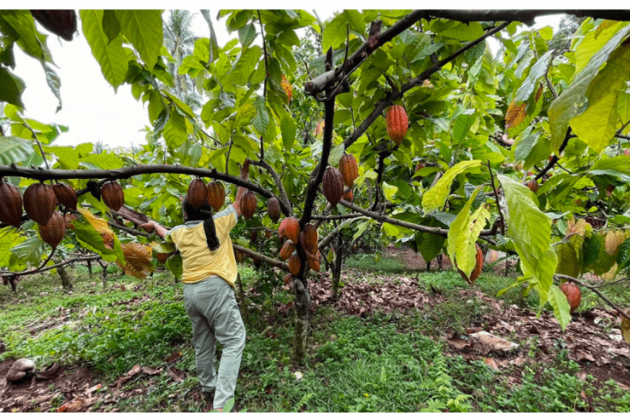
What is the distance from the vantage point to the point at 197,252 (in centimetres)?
193

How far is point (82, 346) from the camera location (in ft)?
9.54

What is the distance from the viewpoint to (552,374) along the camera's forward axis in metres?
2.10

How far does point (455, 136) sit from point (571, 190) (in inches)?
22.3

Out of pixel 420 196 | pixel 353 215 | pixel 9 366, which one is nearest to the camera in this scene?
pixel 420 196

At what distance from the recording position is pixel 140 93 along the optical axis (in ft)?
3.48

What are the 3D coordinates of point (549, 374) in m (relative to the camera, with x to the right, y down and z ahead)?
(1.70, 1.20, 2.12)

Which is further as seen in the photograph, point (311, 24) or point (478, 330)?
point (478, 330)

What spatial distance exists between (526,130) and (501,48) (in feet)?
1.42

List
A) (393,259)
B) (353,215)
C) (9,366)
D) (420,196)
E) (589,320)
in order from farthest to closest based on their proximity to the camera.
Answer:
(393,259)
(589,320)
(9,366)
(353,215)
(420,196)

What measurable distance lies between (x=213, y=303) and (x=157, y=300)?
319 centimetres

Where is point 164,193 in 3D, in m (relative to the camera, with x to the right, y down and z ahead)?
(-0.95, -0.11, 1.82)

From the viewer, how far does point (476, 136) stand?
154 centimetres

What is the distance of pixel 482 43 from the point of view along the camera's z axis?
1.07m

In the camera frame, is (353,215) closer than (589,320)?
Yes

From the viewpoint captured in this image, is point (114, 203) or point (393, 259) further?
point (393, 259)

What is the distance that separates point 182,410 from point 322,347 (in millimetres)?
1101

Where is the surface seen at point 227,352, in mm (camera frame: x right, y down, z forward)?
(-563, 920, 1879)

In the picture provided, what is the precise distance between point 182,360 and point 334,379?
1406 mm

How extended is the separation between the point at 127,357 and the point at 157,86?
2669 millimetres

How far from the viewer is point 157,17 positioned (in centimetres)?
43

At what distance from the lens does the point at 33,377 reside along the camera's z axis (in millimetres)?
2443

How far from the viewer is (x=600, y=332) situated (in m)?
2.93
